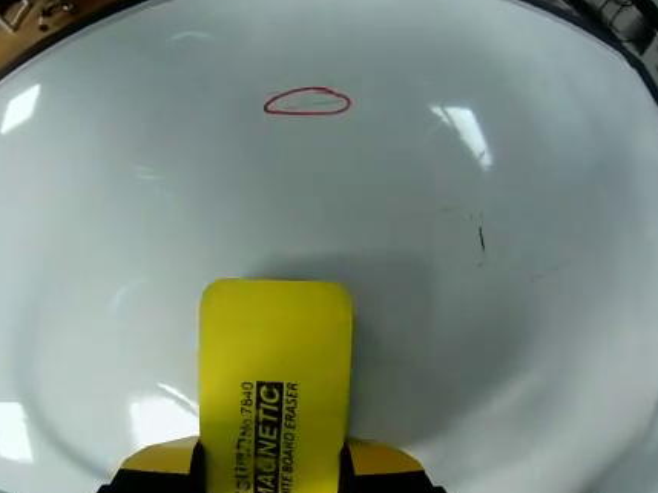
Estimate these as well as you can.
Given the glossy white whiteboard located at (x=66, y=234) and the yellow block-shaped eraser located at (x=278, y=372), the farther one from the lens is the glossy white whiteboard.
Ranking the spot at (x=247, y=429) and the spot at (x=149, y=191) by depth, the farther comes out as the spot at (x=149, y=191).
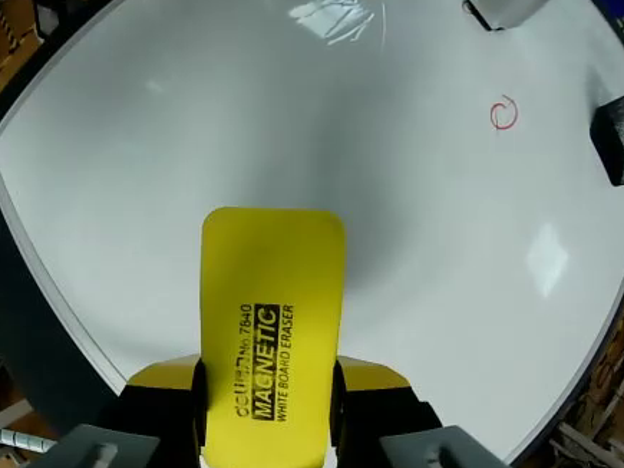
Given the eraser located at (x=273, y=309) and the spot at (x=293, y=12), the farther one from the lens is the spot at (x=293, y=12).
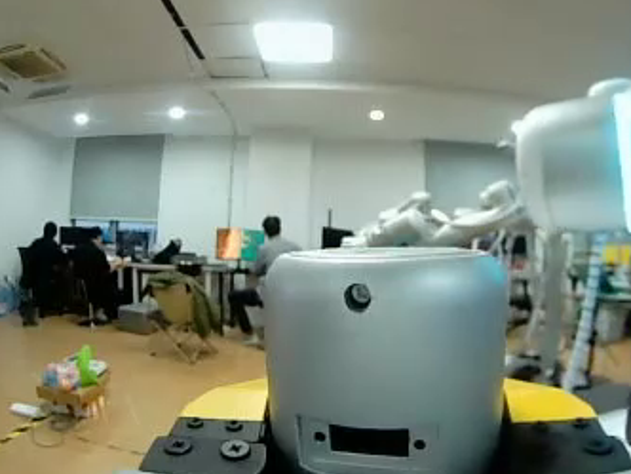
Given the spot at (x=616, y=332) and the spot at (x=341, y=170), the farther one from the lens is the spot at (x=341, y=170).
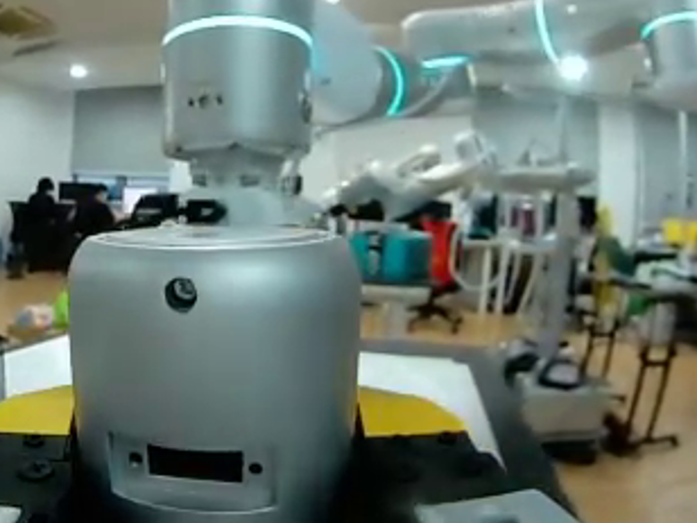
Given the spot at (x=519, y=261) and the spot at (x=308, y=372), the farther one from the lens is the spot at (x=519, y=261).
